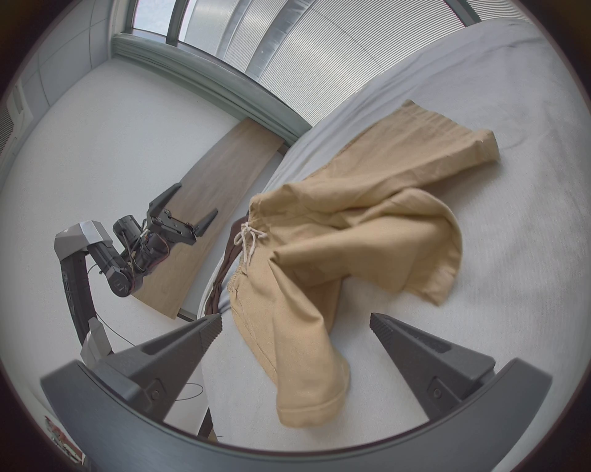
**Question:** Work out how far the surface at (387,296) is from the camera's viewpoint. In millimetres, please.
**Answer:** approx. 105 millimetres

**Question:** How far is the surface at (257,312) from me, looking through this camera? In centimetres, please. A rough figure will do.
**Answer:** approx. 24 centimetres

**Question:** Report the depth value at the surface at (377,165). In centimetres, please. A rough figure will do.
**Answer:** approx. 19 centimetres

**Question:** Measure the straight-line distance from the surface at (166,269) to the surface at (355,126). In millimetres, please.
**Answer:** approx. 1048 millimetres

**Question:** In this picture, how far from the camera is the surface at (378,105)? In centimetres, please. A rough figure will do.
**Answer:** approx. 31 centimetres

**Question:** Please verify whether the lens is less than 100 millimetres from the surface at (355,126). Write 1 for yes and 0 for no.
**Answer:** 0

